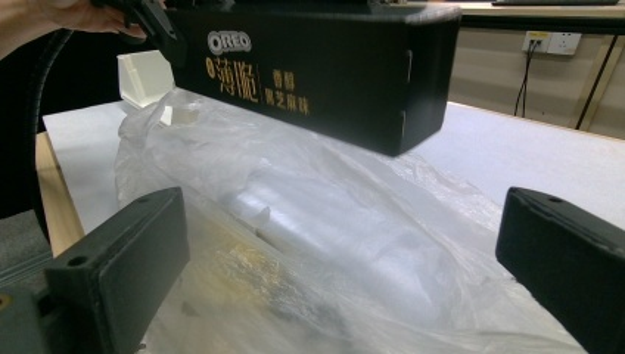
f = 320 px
<question>Estimate depth: pixel (x=491, y=68). (Unit: centimetres) Digits only.</question>
<answer>138.3</answer>
<question>Tell me the distance between the camera and pixel (x=602, y=140). (Unit: centimetres) Digits only.</question>
<answer>37.2</answer>
<question>I need the actual distance from pixel (x=602, y=140) to pixel (x=496, y=74), not the on-screen one. (Unit: centimetres) Digits only.</question>
<answer>117.9</answer>
